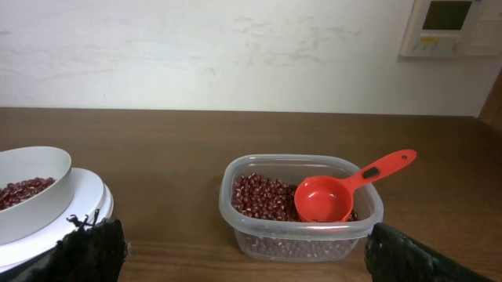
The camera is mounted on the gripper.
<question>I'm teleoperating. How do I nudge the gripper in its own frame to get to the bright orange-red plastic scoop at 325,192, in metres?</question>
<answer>Right: 0.085 m, down: 0.102 m, forward: 0.166 m.</answer>
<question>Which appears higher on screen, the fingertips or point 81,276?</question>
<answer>The fingertips.</answer>
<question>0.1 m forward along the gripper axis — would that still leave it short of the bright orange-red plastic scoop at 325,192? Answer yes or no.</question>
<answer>Yes.</answer>
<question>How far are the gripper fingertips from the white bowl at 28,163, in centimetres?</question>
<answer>Approx. 34.4 cm.</answer>
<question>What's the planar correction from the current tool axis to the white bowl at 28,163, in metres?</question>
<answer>Left: 0.271 m, down: 0.083 m.</answer>
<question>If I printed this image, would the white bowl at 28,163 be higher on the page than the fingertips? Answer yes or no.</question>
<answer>Yes.</answer>
